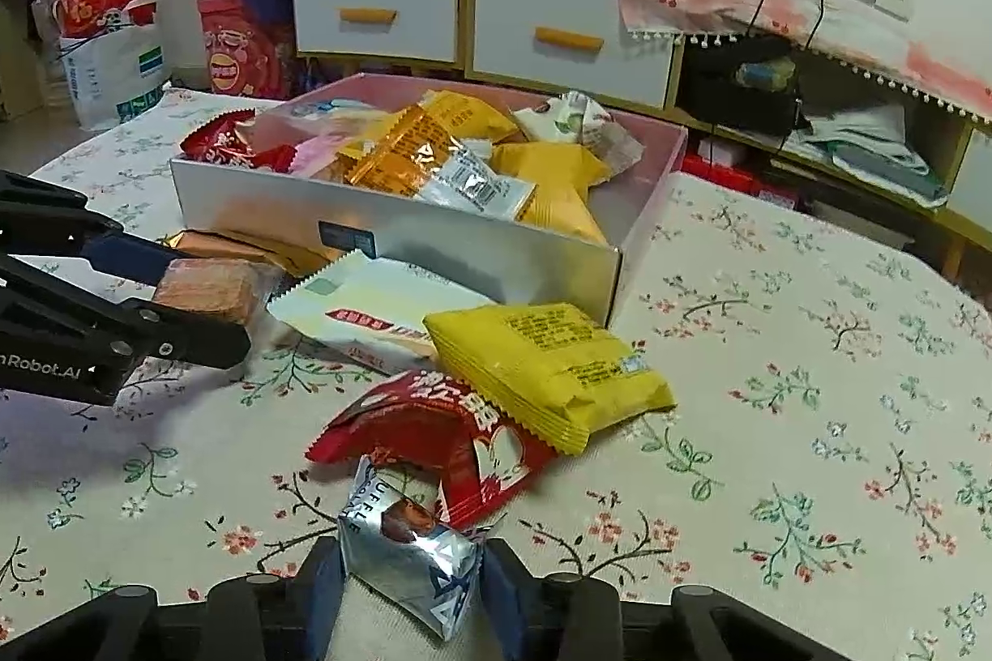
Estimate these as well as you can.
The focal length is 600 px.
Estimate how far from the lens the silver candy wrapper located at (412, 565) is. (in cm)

In this image, the depth of the silver candy wrapper located at (412, 565) is roughly 13.5 cm.

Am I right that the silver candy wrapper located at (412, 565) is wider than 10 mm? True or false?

True.

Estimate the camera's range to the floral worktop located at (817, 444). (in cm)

The camera sees the floral worktop located at (817, 444) at a depth of 20.7 cm.

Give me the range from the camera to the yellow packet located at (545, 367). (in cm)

The yellow packet located at (545, 367) sits 17.1 cm from the camera.

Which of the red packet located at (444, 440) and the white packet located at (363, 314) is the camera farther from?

Seen from the camera, of the red packet located at (444, 440) and the white packet located at (363, 314) the further one is the white packet.

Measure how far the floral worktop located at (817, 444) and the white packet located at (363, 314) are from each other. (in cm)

Between the floral worktop located at (817, 444) and the white packet located at (363, 314), the distance is 19.5 cm.

